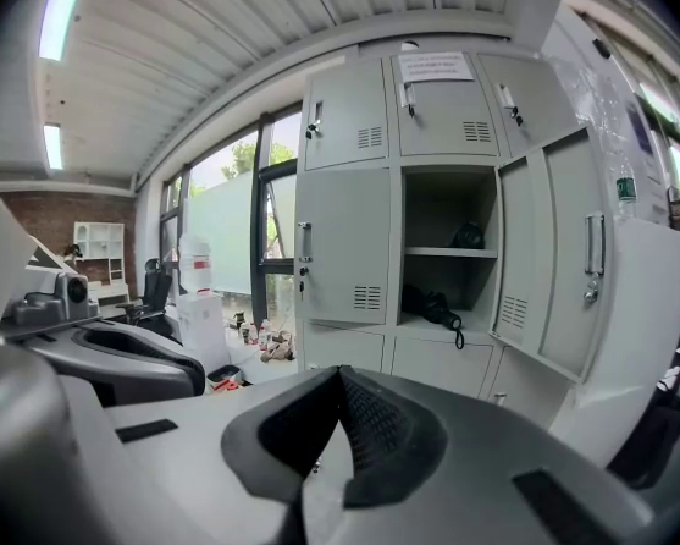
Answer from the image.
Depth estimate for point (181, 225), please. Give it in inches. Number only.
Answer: 85.9
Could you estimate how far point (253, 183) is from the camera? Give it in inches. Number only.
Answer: 59.4
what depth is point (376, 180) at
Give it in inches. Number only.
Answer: 17.7
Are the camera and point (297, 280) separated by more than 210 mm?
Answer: Yes
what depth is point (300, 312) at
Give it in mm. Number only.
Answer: 516
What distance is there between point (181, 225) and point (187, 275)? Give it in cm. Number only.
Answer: 169.1
